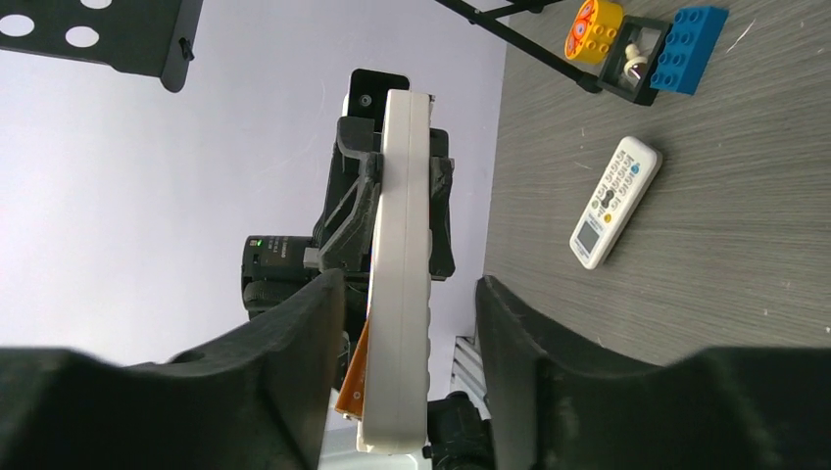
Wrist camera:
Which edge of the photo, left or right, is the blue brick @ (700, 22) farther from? left
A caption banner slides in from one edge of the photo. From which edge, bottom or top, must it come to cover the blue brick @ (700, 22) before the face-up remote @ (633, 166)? top
